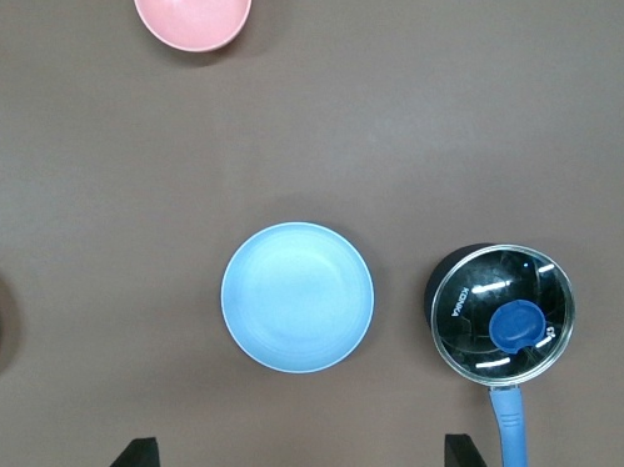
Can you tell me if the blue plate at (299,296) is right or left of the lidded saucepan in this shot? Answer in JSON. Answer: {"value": "left"}
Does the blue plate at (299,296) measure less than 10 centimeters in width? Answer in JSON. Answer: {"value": false}
